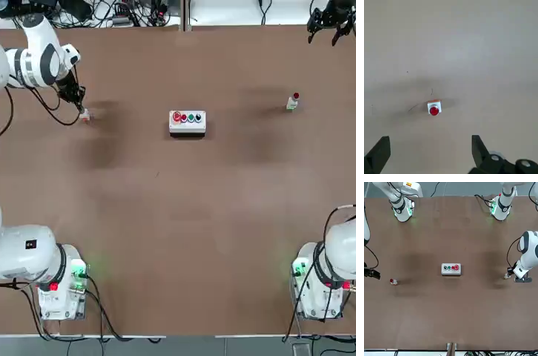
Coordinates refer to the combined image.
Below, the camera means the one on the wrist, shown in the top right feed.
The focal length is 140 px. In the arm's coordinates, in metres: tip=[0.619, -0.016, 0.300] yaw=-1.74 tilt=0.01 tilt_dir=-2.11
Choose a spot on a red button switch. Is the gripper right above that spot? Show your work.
Red button switch: pixel (434, 108)
Going straight down, the gripper lands at: (436, 93)
Gap right in the image ~ -0.006 m
Gap up in the image ~ -0.026 m
Image right, in the arm's axes = (cos(yaw), sin(yaw)) = (cos(-1.74), sin(-1.74)) = (-0.168, -0.986)
Image up, in the arm's axes = (-sin(yaw), cos(yaw)) = (0.986, -0.168)
Move = gap right * image right + gap up * image up = -0.006 * (-0.168, -0.986) + (-0.026) * (0.986, -0.168) = (-0.025, 0.010) m
New position = tip + move = (0.619, -0.016) + (-0.025, 0.010) = (0.594, -0.006) m
Length of the move = sqrt((-0.025)**2 + 0.010**2) = 0.027 m
Lined up (within 0.02 m)? 0.027 >= 0.02, so no
